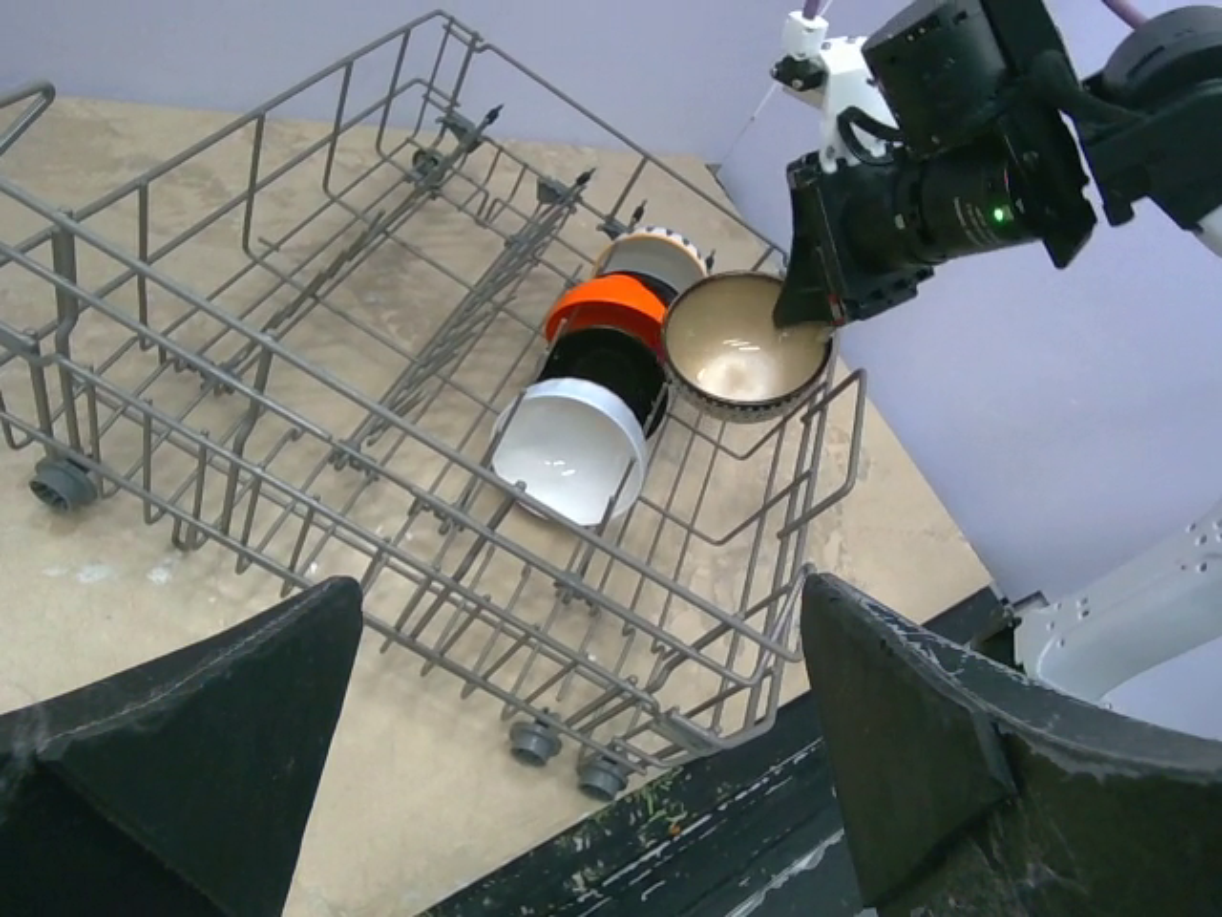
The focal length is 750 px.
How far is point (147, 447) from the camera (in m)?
0.469
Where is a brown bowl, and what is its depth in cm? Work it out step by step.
Position in the image: (745, 371)
Endpoints: (684, 293), (800, 400)
Size in the image = √((800 − 684)² + (400 − 293)²) = 158 px
True size ≈ 11.1 cm
Distance from the camera = focal length × true size ÷ size in the image = 750 × 11.1 ÷ 158 = 52.7 cm
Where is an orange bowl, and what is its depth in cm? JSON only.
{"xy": [613, 300], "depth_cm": 58.9}
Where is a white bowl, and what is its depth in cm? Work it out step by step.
Position in the image: (569, 440)
Endpoints: (510, 407), (640, 487)
Size in the image = √((640 − 510)² + (487 − 407)²) = 153 px
True size ≈ 11.1 cm
Distance from the camera = focal length × true size ÷ size in the image = 750 × 11.1 ÷ 153 = 54.4 cm
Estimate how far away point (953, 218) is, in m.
0.365
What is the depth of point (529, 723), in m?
0.484
